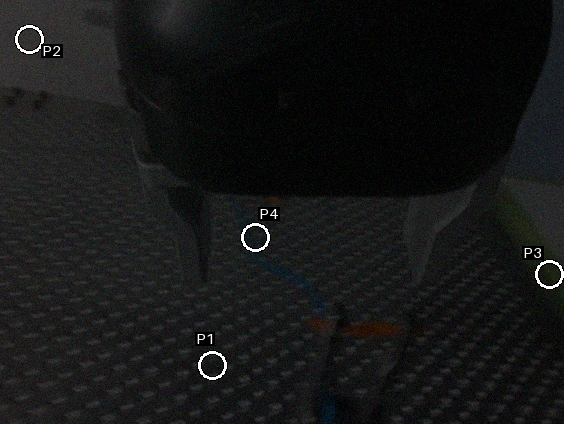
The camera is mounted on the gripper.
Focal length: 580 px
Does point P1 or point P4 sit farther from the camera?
Point P4
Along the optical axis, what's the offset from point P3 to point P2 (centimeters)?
Approximately 15 cm
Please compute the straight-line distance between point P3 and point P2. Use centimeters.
Approximately 65 cm
